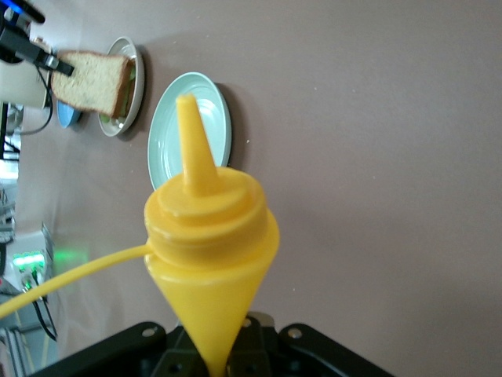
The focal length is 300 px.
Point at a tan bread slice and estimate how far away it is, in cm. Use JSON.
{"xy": [98, 82], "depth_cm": 59.6}
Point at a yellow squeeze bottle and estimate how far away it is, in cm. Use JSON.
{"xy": [213, 231], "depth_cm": 9.3}
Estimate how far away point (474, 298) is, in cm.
21.0
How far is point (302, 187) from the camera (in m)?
0.316
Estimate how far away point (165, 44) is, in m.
0.531
